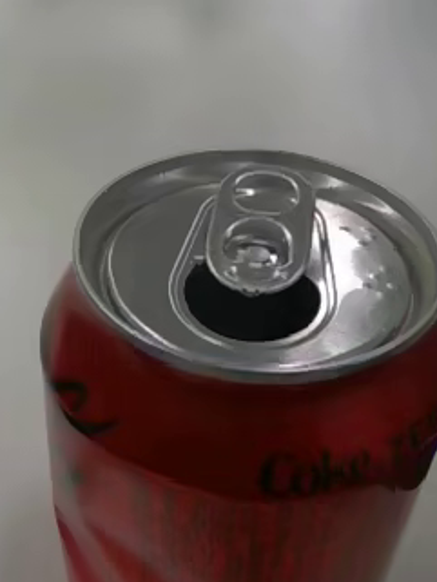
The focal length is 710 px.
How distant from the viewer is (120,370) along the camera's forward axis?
9.7 centimetres

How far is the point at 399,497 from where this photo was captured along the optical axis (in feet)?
0.356

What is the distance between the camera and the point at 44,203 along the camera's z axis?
33.4 centimetres

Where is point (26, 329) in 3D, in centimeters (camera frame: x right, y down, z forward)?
(-7.3, 1.4, 26.7)

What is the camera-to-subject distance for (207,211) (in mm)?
117

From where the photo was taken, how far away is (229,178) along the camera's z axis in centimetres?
11.7

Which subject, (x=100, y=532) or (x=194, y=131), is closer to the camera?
(x=100, y=532)

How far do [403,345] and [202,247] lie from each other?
3.3cm

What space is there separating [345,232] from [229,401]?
3.7 cm

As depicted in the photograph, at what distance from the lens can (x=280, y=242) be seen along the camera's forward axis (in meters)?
0.111

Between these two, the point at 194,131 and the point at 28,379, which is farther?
the point at 194,131

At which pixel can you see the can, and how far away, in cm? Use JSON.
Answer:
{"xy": [249, 466], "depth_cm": 9.3}

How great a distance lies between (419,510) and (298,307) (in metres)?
0.139

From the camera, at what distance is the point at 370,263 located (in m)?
0.109

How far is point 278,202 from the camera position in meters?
0.118

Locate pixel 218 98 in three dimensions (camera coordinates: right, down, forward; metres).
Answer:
(0.000, -0.119, 0.434)

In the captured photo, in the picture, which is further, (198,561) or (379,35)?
(379,35)
